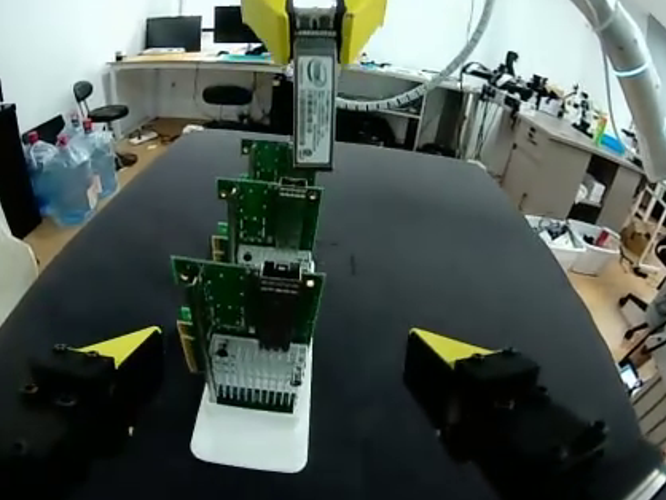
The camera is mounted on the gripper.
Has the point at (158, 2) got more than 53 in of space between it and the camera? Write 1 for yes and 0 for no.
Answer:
1
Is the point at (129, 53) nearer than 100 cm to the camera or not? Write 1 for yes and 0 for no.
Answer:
0
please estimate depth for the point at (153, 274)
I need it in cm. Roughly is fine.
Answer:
approx. 32 cm
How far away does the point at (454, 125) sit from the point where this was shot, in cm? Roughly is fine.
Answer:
approx. 267 cm
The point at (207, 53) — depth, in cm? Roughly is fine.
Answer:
approx. 235 cm
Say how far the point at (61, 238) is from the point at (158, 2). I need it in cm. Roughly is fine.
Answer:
approx. 251 cm
